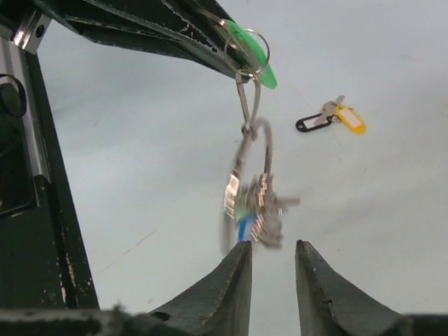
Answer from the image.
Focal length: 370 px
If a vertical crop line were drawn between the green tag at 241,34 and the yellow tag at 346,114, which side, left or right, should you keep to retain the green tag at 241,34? Left.
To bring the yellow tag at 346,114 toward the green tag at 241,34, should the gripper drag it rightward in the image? No.
